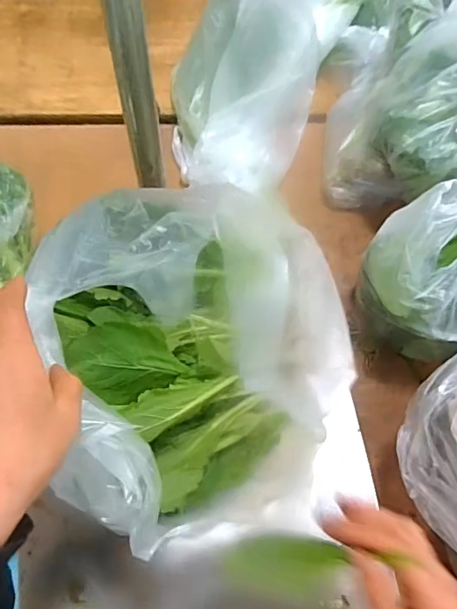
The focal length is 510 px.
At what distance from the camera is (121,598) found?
45.5cm

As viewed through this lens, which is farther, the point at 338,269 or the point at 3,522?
the point at 338,269

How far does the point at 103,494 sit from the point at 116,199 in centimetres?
28.0

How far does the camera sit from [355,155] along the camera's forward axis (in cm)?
84.3

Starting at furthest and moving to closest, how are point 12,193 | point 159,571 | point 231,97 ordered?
point 231,97 → point 12,193 → point 159,571

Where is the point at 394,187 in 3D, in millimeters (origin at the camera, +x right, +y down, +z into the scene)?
(251, -167, 835)

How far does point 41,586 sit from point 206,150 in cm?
62.1

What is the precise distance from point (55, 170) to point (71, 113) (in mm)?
120

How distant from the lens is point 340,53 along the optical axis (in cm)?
96.8

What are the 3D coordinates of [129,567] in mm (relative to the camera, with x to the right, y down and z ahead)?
(-100, 265, 468)

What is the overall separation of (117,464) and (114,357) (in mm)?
139

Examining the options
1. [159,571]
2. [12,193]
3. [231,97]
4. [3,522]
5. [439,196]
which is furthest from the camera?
[231,97]

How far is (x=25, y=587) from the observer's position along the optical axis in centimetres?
45.7

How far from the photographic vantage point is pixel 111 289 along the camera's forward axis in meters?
0.496

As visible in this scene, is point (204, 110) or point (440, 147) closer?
point (440, 147)

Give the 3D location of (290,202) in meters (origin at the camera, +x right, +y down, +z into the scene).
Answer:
(0.098, -0.154, 0.874)

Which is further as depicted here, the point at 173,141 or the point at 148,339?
the point at 173,141

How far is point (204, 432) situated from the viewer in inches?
18.90

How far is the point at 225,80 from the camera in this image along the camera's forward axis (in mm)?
825

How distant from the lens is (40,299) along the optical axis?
1.307 ft

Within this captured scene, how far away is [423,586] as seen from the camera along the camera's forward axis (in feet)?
0.980

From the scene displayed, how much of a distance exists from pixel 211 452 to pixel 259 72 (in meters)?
0.575

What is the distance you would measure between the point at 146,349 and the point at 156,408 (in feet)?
0.191
